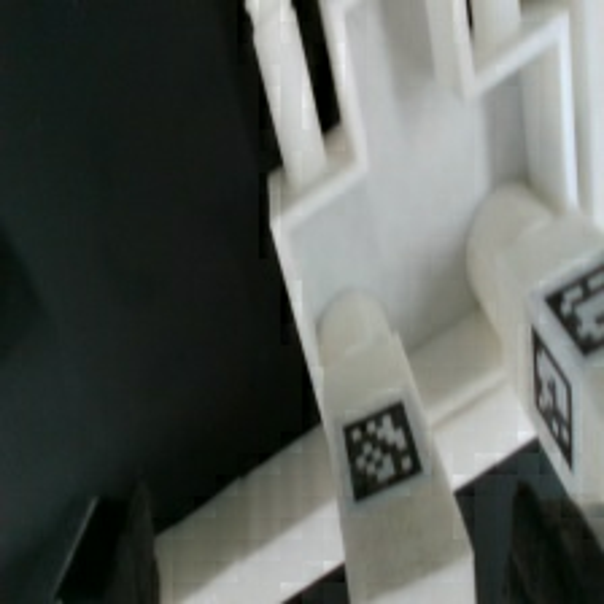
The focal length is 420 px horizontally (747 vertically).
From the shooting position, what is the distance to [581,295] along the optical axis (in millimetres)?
131

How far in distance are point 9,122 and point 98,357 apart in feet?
0.195

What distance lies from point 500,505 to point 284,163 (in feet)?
0.518

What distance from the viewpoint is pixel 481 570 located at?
0.768 ft

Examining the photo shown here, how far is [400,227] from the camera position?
0.578ft

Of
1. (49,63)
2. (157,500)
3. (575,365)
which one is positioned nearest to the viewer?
(575,365)

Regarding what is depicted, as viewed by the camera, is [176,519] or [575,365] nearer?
[575,365]

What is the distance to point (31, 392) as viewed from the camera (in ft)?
0.591

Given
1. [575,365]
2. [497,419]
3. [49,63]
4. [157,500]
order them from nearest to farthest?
1. [575,365]
2. [49,63]
3. [497,419]
4. [157,500]

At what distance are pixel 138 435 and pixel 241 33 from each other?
4.29 inches

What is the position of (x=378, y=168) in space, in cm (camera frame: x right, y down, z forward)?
(2.9, -2.9, 16.9)

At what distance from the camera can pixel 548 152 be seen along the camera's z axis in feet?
0.515

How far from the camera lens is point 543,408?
0.460 ft

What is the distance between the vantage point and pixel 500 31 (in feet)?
0.465

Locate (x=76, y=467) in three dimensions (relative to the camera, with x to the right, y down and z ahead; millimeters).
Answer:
(-103, 43, 192)

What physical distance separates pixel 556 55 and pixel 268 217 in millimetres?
106

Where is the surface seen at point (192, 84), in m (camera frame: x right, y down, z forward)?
(-0.041, -0.044, 0.156)

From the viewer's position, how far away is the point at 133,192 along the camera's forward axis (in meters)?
0.163

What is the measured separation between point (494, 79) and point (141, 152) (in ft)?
0.409

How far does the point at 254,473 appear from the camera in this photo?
0.202 m

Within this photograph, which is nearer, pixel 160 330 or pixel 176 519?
pixel 160 330

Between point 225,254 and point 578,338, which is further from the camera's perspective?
point 225,254

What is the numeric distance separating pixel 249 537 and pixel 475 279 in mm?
114
